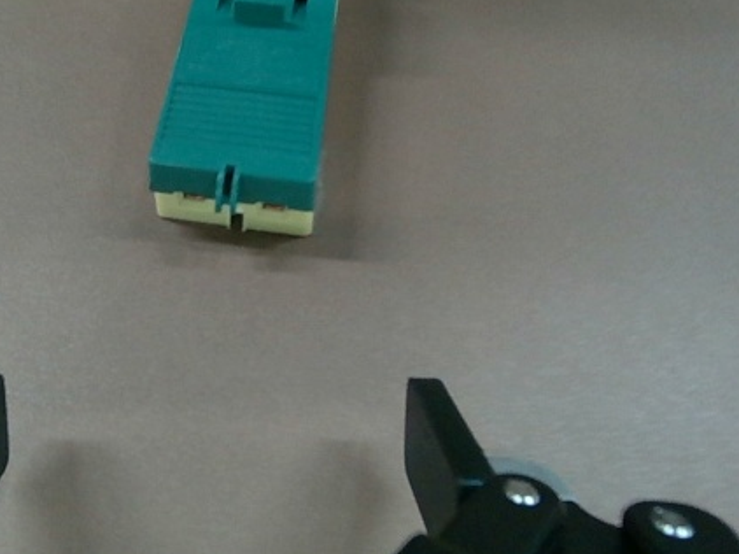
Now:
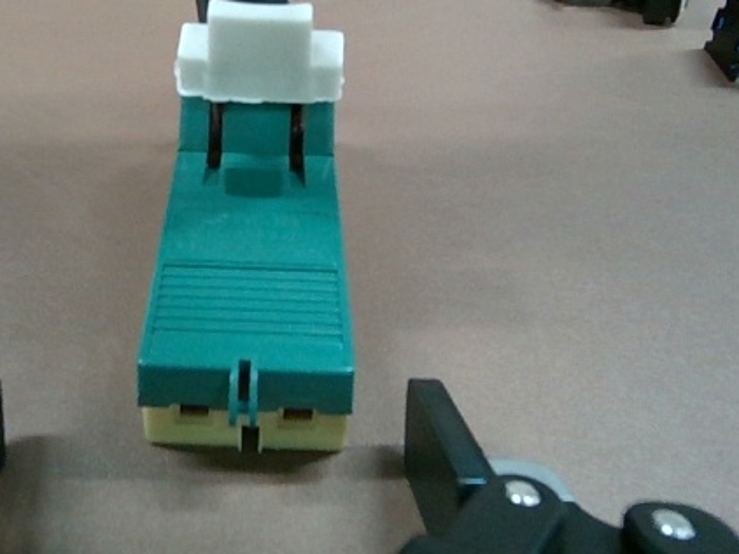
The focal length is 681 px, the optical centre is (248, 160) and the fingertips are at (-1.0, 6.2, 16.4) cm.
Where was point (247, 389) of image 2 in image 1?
[230, 187]
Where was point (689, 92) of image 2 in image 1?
out of view
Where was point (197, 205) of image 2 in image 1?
[209, 31]
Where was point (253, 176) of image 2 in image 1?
[260, 7]
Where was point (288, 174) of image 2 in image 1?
[291, 6]
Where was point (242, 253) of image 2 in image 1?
[240, 77]
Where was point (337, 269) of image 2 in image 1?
[317, 96]
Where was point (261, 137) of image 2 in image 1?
out of view
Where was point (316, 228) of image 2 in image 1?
[307, 59]
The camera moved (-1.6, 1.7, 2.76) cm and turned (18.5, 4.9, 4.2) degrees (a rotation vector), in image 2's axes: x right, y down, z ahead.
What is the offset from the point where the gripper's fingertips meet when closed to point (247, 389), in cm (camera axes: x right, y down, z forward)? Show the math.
Match in image 1: (230, 187)
Lens distortion: small
With the camera's turn undone = (230, 187) rotated by (-18.5, -4.9, -4.2) degrees = (178, 423)
Parallax in x = 178 - 247 = -69 px
Pixels from centre = 178 - 248 = -70 px
Depth = (focal length * move right - pixels from centre * move ahead) / parallax = (681 * (-1.6) - (-70) * 2.76) / (-69) = (-1089.6 - (-193.2)) / (-69) = -896.4 / (-69) = 13.0 cm
Right of the camera = (x - centre x) * depth / focal length = (247 - 248) * 13.0 / 681 = 0.0 cm
Down from the camera = (y - centre y) * depth / focal length = (389 - 160) * 13.0 / 681 = 4.4 cm
Offset = (right, down, depth) - fingertips = (0.0, 4.4, 13.0) - (-1.0, 6.2, 16.4) = (1.0, -1.8, -3.4) cm
Would closing now pinch that exact spot? no
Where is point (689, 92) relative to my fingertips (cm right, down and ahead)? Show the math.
Match in image 1: out of view, so can't triangulate
Estimated depth ~ 27.8 cm
Right of the camera ~ 18.2 cm
Down from the camera ~ -2.8 cm
Offset = (right, down, depth) - fingertips = (18.2, -2.8, 27.8) - (-1.0, 6.2, 16.4) = (19.2, -9.0, 11.4) cm
Would closing now pinch that exact spot? no
